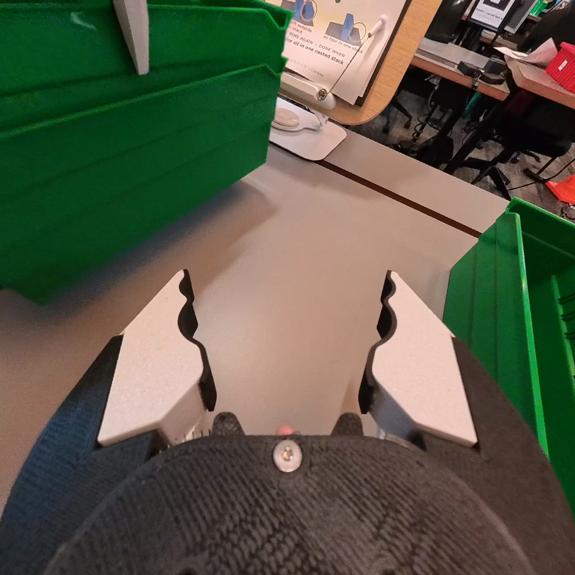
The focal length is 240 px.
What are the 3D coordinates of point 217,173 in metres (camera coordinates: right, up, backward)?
(-0.071, 0.115, -0.244)

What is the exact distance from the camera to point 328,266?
0.284m

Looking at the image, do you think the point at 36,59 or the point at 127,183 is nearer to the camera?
the point at 36,59

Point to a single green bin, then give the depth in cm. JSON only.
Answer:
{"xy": [504, 311], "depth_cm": 18.1}

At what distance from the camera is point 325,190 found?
368 millimetres

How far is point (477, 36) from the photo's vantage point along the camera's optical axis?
1789 millimetres

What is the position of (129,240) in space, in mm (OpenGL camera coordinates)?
(-131, 39, -200)

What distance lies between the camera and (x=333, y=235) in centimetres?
31.6

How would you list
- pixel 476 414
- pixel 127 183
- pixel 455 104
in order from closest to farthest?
pixel 476 414, pixel 127 183, pixel 455 104

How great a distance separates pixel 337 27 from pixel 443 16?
2471mm

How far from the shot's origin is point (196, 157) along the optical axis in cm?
21.0

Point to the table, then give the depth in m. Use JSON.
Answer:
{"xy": [295, 249], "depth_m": 0.289}

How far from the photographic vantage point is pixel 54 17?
0.345 ft

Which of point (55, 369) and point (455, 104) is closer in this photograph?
point (55, 369)

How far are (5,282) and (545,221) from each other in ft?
1.481

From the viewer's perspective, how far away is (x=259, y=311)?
0.234 m

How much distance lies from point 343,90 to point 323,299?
0.256 meters

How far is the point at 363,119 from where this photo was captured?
1.016 ft

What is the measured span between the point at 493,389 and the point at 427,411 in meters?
0.022
